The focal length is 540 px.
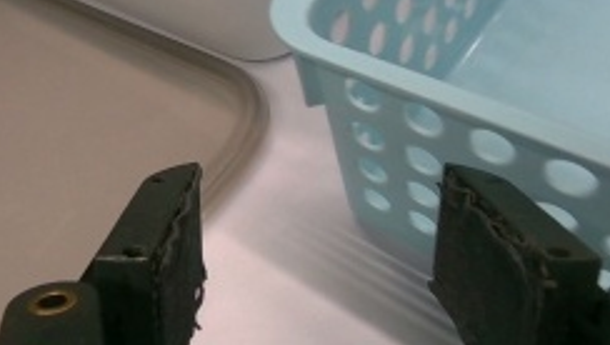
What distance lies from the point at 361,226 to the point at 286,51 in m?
0.09

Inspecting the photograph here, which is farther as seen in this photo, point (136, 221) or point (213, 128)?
point (213, 128)

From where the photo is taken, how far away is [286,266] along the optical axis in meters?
0.18

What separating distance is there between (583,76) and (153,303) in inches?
7.34

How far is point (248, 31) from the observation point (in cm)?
21.5

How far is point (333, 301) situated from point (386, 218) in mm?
30

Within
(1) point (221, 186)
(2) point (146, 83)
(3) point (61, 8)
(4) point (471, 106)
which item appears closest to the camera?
(4) point (471, 106)

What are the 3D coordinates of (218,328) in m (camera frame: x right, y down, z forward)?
(-0.027, 0.049, 0.167)

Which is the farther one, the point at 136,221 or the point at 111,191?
the point at 111,191

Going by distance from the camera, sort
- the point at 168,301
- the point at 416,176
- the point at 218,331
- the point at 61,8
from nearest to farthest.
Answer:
the point at 168,301 < the point at 416,176 < the point at 218,331 < the point at 61,8

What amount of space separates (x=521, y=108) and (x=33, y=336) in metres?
0.18

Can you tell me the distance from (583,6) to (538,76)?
0.143ft

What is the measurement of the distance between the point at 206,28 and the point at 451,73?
0.10 metres

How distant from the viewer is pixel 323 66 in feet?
0.38

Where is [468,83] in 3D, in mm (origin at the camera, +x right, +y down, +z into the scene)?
(61, -33, 208)

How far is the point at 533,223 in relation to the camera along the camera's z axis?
0.258 feet

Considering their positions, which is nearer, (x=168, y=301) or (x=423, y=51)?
(x=168, y=301)

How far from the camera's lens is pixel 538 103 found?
198mm

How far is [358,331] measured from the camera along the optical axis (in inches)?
6.37

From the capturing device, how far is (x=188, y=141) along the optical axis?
0.21m

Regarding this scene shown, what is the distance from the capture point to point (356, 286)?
17.0 centimetres

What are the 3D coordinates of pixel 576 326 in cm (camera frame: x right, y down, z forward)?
(3.3, 1.9, 6.9)

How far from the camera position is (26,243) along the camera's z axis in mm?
195
